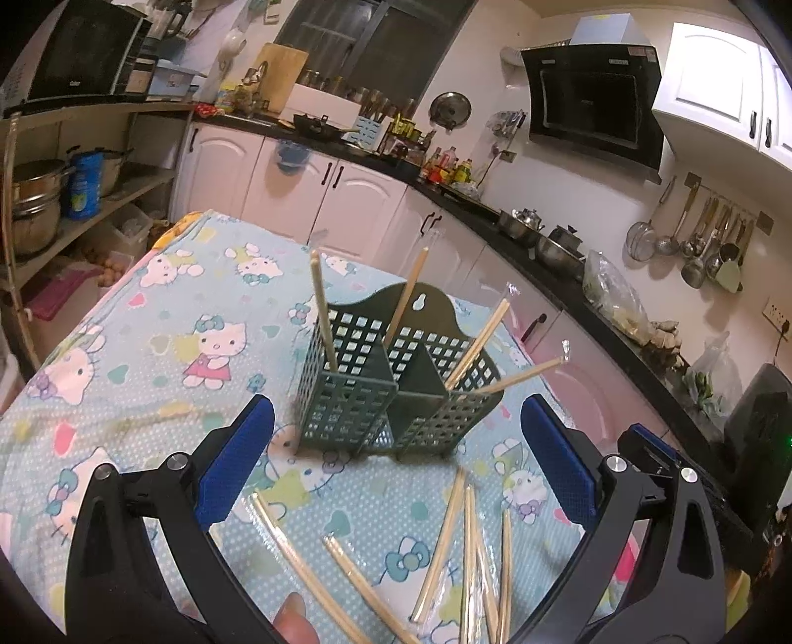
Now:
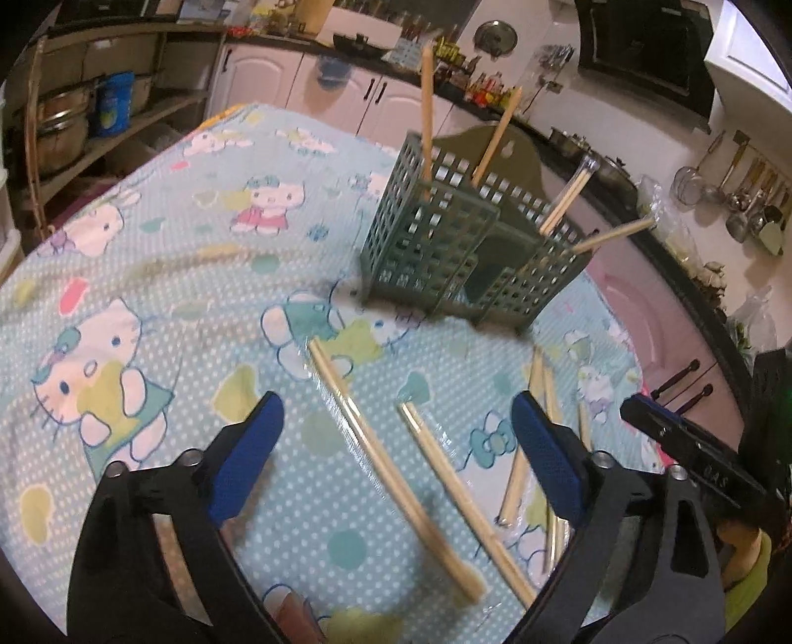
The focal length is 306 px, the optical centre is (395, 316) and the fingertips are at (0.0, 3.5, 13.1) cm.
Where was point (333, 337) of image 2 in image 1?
[270, 487]
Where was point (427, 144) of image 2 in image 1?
[327, 338]
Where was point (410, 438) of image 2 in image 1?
[334, 563]
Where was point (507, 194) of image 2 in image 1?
[423, 341]
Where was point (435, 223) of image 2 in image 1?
[343, 399]
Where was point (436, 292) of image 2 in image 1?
[356, 440]
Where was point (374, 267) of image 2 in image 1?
[299, 428]
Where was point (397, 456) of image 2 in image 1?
[323, 576]
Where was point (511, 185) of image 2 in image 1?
[426, 333]
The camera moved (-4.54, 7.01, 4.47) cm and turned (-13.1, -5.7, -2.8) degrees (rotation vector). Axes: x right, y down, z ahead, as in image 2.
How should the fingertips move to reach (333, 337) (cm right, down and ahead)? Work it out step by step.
Same point in image 1: (270, 487)
Lens distortion: too large to triangulate
Depth by eye ≈ 19.8 cm
Right of the camera = (x - centre x) × depth / focal length = (333 - 395) × 19.8 / 306 = -4.0 cm
Down from the camera = (y - centre y) × depth / focal length = (337 - 316) × 19.8 / 306 = 1.4 cm
Offset = (right, down, depth) - fingertips = (-4.0, 1.4, 19.8) - (0.0, 3.5, 13.1) = (-4.0, -2.1, 6.7) cm
Would the fingertips close on that exact spot? no
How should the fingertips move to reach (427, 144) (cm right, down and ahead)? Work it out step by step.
Same point in image 1: (327, 338)
Lens distortion: too large to triangulate
Depth by eye ≈ 16.7 cm
Right of the camera ≈ 2.0 cm
Down from the camera ≈ -10.6 cm
Offset = (right, down, depth) - fingertips = (2.0, -10.6, 16.7) - (0.0, 3.5, 13.1) = (2.0, -14.1, 3.6) cm
Would the fingertips close on that exact spot? no
